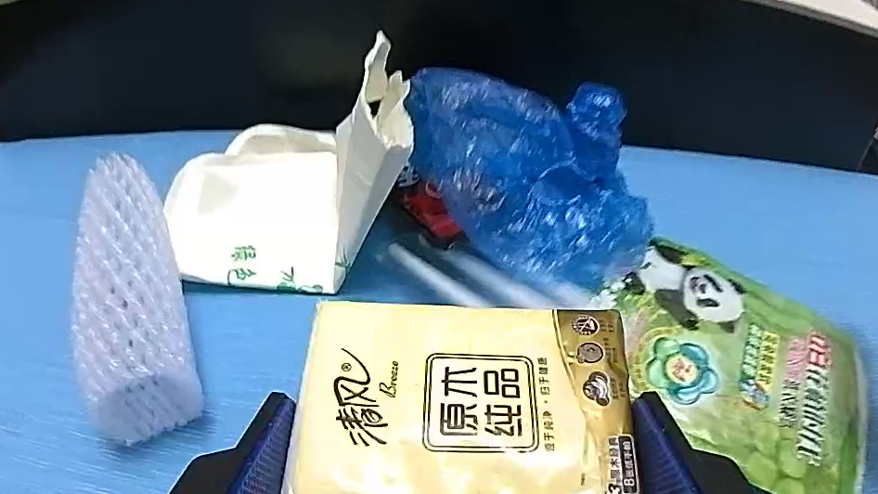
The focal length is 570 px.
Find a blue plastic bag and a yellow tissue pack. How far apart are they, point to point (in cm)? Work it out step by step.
Blue plastic bag: at (530, 182), depth ≈ 19.9 cm
Yellow tissue pack: at (437, 421), depth ≈ 10.9 cm
Difference in the image plane ≈ 6.4 cm
Depth difference = 19.9 - 10.9 = 9.0 cm
Straight-line distance = sqrt(difference in the image plane^2 + depth difference^2) = sqrt(6.4^2 + 9.0^2) = 11.0 cm
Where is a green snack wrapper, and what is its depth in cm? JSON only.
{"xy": [762, 383], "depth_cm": 18.2}
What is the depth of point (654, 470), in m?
0.10
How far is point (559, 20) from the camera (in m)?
0.25
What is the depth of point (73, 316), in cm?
14.7
